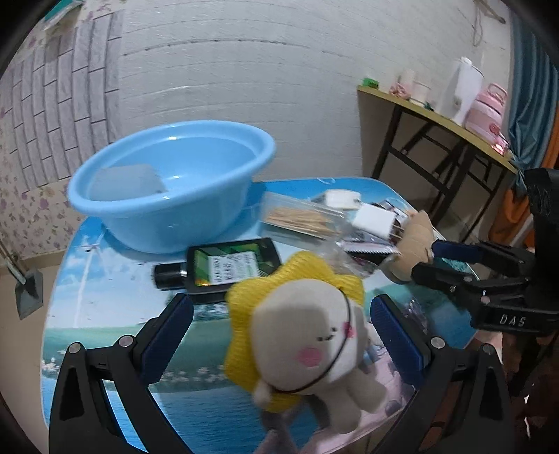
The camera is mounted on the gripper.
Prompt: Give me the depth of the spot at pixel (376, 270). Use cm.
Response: 22.1 centimetres

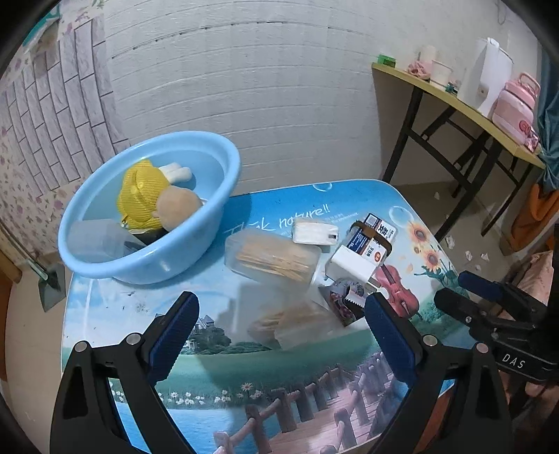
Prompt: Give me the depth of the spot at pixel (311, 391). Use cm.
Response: 15.4 centimetres

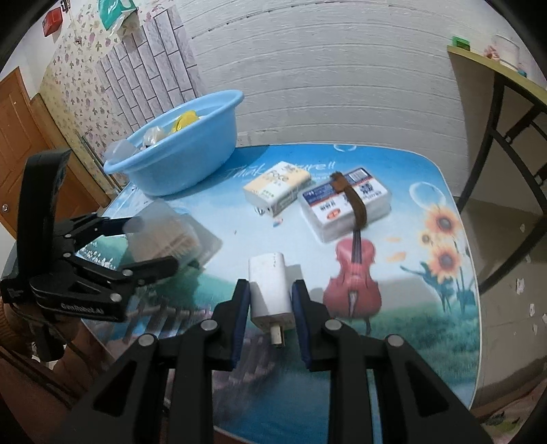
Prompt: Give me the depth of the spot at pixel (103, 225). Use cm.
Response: 17.6 centimetres

